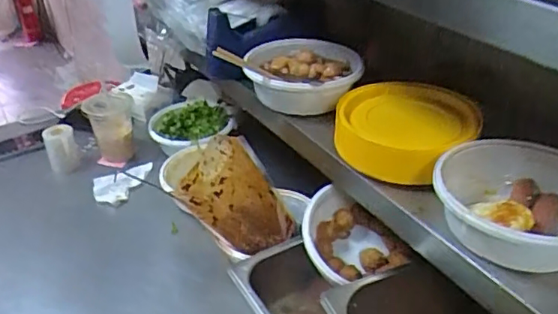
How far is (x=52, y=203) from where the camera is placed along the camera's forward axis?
103.8 cm

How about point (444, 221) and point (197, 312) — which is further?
point (197, 312)

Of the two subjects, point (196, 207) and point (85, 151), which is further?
point (85, 151)

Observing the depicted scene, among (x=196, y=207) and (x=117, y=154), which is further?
(x=117, y=154)

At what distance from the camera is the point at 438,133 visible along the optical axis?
67.7 cm

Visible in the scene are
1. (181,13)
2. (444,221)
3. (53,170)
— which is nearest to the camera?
(444,221)

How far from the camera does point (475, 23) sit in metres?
0.790

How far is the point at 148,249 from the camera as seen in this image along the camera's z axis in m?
0.946

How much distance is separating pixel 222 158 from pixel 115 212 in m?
0.262

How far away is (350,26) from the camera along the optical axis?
792mm

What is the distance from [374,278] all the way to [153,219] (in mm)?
470

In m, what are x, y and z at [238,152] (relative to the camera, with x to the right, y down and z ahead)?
(-0.063, -0.006, 0.853)

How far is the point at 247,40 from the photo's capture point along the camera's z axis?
2.854 ft

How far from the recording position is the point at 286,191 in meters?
0.919

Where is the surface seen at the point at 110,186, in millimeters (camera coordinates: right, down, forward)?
(-305, 54, 1005)

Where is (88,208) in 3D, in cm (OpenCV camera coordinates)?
(-34.8, 9.4, 101.3)

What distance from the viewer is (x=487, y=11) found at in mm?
752

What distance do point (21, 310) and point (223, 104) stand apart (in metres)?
0.536

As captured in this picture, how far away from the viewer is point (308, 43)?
2.823ft

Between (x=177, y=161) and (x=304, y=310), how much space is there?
0.427 m

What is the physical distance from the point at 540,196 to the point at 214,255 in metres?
0.499

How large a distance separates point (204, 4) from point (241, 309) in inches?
22.98

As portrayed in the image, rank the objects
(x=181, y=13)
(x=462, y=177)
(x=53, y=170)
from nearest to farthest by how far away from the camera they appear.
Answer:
(x=462, y=177) < (x=181, y=13) < (x=53, y=170)
